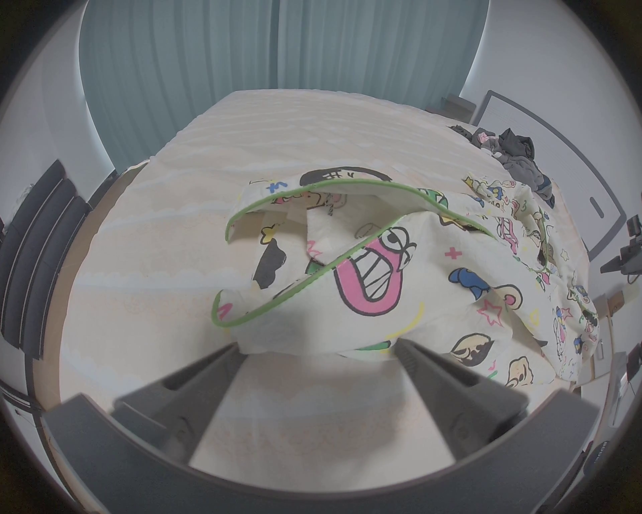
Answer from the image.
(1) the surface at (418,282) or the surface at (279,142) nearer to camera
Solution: The surface at (418,282)
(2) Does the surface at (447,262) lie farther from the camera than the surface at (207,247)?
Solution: No
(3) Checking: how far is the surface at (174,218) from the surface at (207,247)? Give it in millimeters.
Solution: 64 mm
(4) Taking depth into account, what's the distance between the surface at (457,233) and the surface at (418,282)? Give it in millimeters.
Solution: 33 mm
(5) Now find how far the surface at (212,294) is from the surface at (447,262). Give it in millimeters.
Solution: 140 mm
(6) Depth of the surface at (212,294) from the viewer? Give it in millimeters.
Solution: 100 mm
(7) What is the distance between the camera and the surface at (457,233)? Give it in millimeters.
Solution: 73 mm
